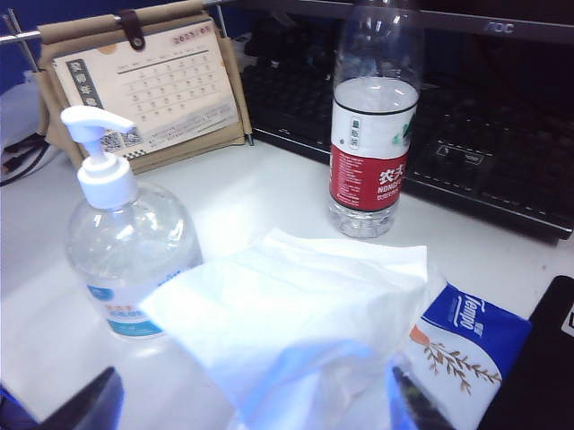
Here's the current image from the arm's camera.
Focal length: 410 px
**Question:** Camera-to-pixel (131, 264) range? I need it in m. Use a full sentence.
**Answer:** Measured from the camera, pixel (131, 264) is 0.255 meters away.

**Question:** So how far is pixel (551, 17) from pixel (213, 225)? I need it in m. Use a full sentence.
**Answer:** The real-world distance between pixel (551, 17) and pixel (213, 225) is approximately 0.347 meters.

**Question:** Determine whether pixel (213, 225) is located at a distance greater than 0.7 meters from the camera.
**Answer:** No.

**Question:** If I'm looking through this camera, how far away is pixel (199, 204)? I need it in m. Use a full sentence.
**Answer:** The camera is separated from pixel (199, 204) by 0.413 meters.

**Question:** Give the depth of pixel (116, 264) relative to the camera. I need it in m. Use a full sentence.
**Answer:** The distance between the lens and pixel (116, 264) is 0.253 meters.

**Question:** Need depth of pixel (41, 393) from the camera. I need it in m. Use a full sentence.
**Answer:** Pixel (41, 393) is at a depth of 0.272 meters.

